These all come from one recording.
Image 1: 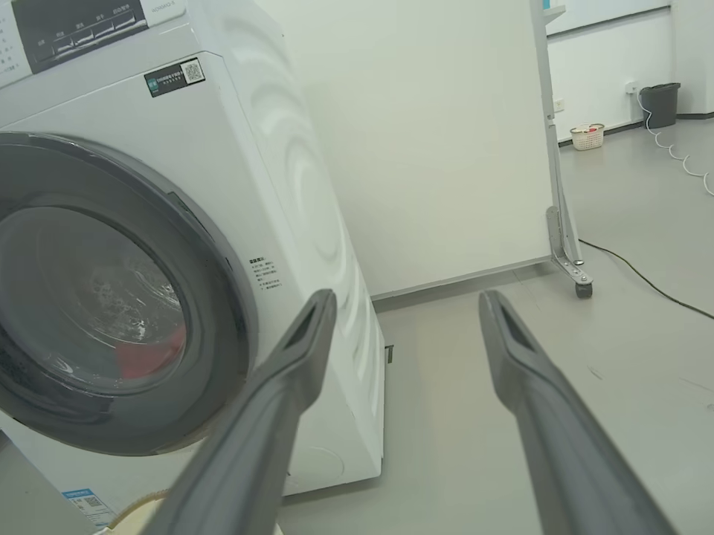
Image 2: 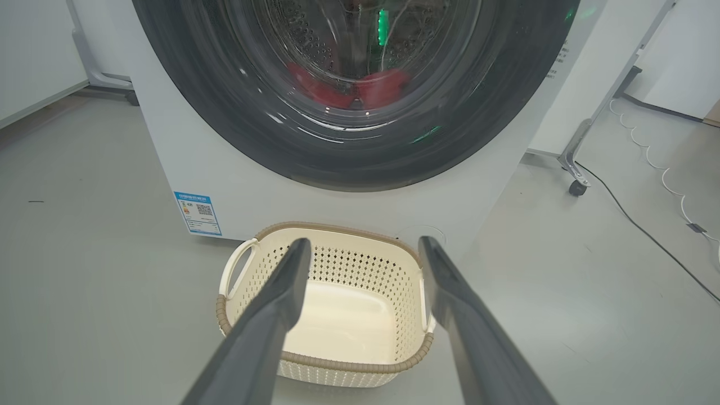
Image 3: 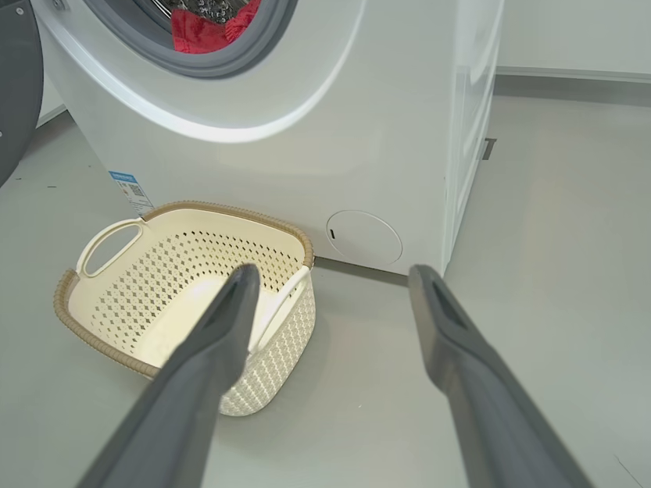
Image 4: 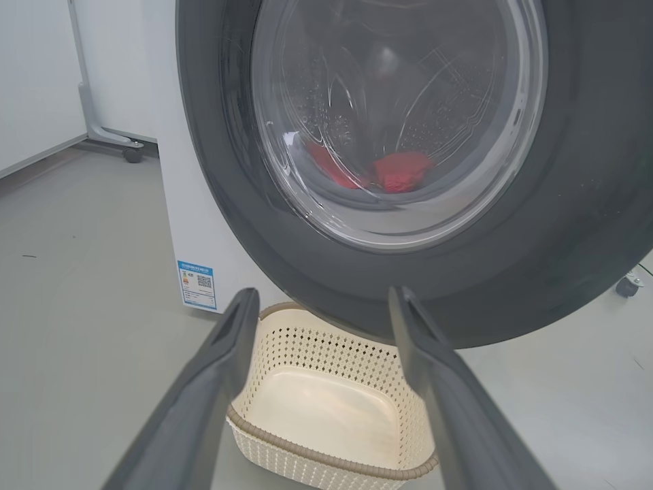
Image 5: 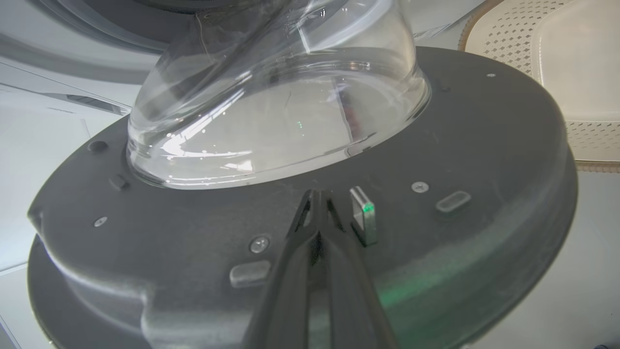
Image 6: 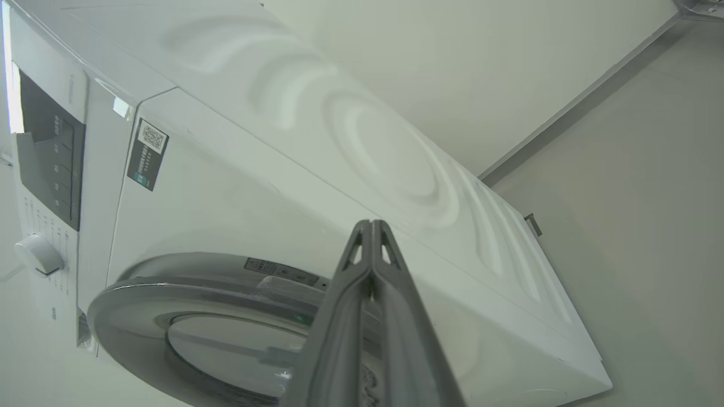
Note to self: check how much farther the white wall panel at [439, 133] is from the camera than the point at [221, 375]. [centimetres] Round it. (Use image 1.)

41 cm.

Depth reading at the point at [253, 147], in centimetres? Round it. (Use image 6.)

23 cm.

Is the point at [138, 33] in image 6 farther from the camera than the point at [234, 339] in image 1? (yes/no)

No.

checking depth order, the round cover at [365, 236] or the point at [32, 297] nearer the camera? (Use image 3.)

The round cover at [365, 236].

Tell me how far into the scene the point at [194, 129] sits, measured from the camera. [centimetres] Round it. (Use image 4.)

35 cm.

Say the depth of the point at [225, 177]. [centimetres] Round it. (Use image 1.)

43 cm.

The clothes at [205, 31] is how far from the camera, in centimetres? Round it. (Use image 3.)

46 cm.

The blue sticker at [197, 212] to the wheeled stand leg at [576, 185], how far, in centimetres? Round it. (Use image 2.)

111 cm.

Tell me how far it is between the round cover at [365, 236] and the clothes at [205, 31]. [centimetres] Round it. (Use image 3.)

32 cm.

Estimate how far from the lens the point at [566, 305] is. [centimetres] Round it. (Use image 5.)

36 cm.

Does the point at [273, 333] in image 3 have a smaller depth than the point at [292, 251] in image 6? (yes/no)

No.

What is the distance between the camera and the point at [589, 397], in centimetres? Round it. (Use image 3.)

39 cm.

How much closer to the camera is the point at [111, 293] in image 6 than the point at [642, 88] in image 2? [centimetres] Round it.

180 cm.

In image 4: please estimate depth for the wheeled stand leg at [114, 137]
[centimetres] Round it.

96 cm.

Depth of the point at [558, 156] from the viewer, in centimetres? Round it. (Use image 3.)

69 cm.

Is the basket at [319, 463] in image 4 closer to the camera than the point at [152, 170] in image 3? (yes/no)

Yes.

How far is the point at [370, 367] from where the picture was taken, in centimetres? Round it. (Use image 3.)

45 cm.

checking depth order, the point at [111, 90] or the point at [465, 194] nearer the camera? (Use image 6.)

The point at [111, 90].

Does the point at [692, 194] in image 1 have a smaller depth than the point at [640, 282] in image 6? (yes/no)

No.

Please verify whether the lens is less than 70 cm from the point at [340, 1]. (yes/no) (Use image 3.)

Yes.

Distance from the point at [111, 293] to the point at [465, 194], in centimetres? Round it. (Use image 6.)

50 cm.

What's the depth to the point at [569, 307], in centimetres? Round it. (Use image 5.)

36 cm.

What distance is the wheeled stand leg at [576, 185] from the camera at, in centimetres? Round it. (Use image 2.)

91 cm.

